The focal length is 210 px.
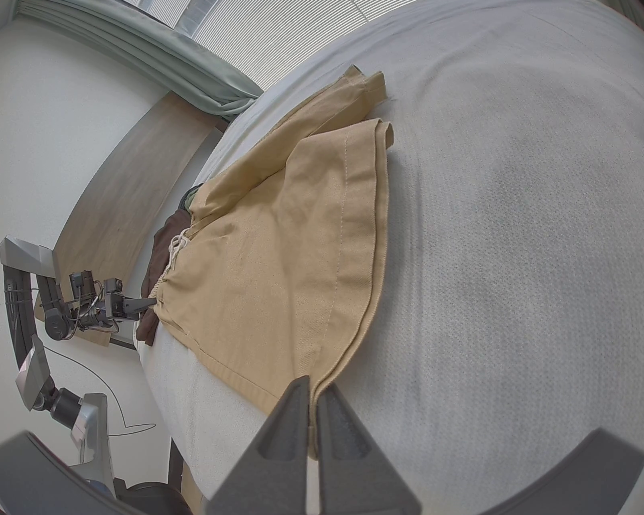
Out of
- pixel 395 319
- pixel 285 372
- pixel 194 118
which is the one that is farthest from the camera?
pixel 194 118

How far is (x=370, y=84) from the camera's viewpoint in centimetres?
15.6

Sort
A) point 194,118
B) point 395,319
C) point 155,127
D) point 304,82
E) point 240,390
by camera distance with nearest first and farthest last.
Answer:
point 395,319, point 240,390, point 304,82, point 155,127, point 194,118

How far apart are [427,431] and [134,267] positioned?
44.30 inches

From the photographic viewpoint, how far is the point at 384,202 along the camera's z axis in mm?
103

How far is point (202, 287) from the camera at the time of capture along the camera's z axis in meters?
0.247

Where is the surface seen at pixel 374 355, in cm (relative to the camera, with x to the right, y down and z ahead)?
(2.8, 5.0, 9.9)

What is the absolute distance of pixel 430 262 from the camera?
0.101 m

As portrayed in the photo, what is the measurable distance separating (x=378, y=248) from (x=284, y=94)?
0.645 meters

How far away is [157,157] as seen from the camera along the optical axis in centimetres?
86.2

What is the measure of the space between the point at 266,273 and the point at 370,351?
108 millimetres

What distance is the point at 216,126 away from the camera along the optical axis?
3.789ft

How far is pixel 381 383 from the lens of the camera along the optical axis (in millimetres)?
90

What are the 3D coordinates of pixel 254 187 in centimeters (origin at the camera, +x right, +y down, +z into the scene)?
(-9.1, -9.6, 26.9)

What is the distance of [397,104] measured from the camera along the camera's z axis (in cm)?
17.3

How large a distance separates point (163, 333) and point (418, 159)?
1.692ft

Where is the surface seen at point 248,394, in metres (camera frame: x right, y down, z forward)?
(-0.057, 0.107, 0.137)

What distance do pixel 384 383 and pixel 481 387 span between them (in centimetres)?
4.5

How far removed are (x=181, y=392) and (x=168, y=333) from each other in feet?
0.553

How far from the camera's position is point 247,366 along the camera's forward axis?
0.147m

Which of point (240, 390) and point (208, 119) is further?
point (208, 119)

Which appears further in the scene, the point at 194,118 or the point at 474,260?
the point at 194,118

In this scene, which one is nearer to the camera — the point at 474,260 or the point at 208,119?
the point at 474,260
